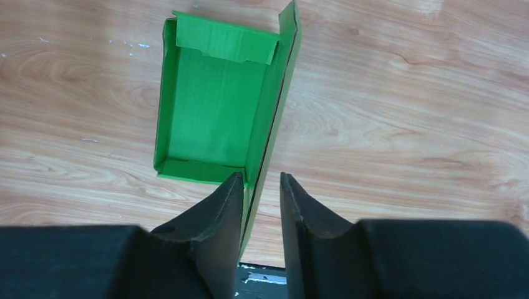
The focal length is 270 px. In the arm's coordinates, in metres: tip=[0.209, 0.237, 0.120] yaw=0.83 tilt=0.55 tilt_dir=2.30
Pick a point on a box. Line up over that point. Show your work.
Box: pixel (228, 68)
Going straight down, the gripper lands at: (250, 131)
Gap right in the picture ≈ -0.017 m
Gap up in the picture ≈ 0.055 m
Picture right, in the arm's axes = (cos(yaw), sin(yaw)) = (cos(0.83), sin(0.83)) = (0.675, 0.738)
Picture up, in the arm's axes = (-sin(yaw), cos(yaw)) = (-0.738, 0.675)
Move = gap right × picture right + gap up × picture up = -0.017 × (0.675, 0.738) + 0.055 × (-0.738, 0.675) = (-0.052, 0.025) m
Goal = tip + move = (0.209, 0.237) + (-0.052, 0.025) = (0.157, 0.262) m
Length of the move = √((-0.052)² + 0.025²) = 0.058 m
Already lined up (within 0.02 m)? 0.058 ≥ 0.02, so no
